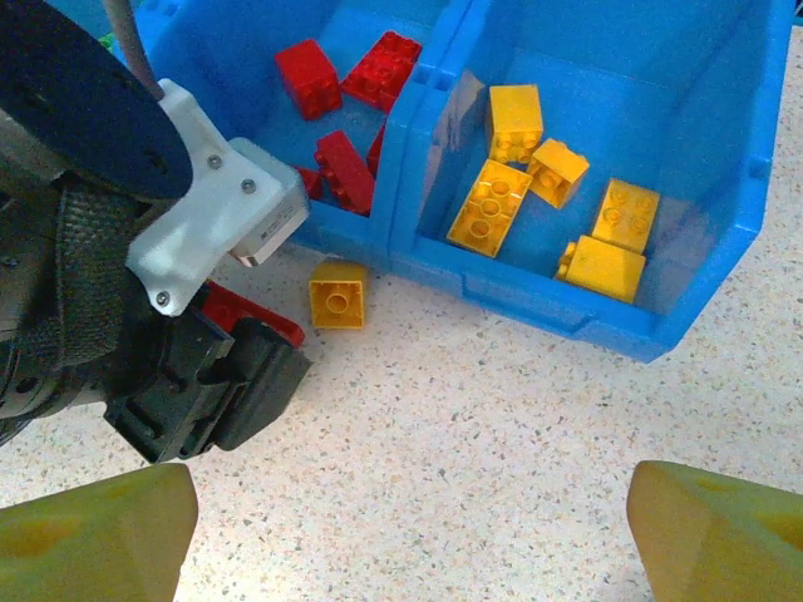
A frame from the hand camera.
(1) the red lego at (308, 72), width
Solution: 3.6 cm.
(2) How distant is the yellow brick at (597, 266) from the yellow lego at (481, 226)?
Solution: 7.3 cm.
